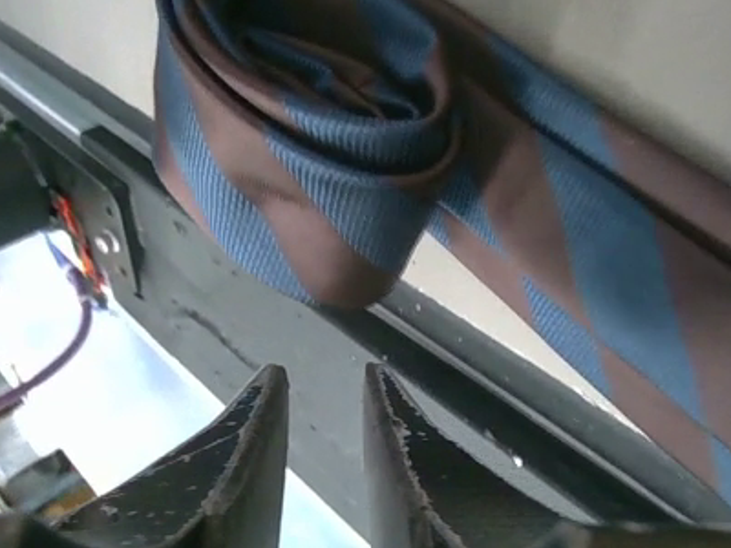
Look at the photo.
The camera is separated from the loose roll near (x=306, y=110) by fourteen centimetres.
The spot at pixel (x=194, y=411) has a depth from the camera of forty-three centimetres.
From the lens, the spot at pixel (x=24, y=276) is about sixty-one centimetres away.
As the crow flies, the loose roll near (x=306, y=110) to the spot at pixel (x=512, y=393) is thirteen centimetres.
